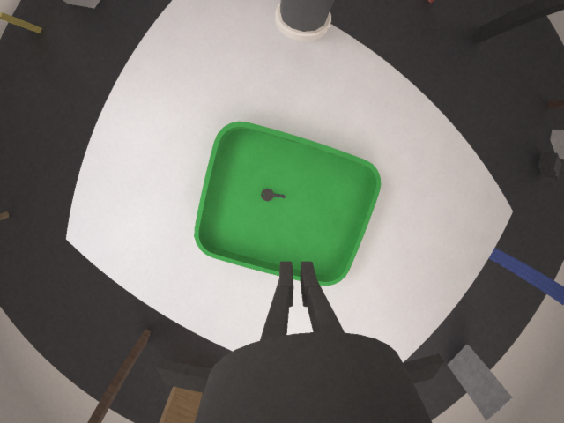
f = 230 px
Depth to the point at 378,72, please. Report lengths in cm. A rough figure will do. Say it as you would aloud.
thirty-one centimetres
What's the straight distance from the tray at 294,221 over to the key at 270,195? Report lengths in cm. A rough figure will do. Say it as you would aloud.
six centimetres
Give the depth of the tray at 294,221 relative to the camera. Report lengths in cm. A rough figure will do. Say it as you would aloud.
thirty-six centimetres
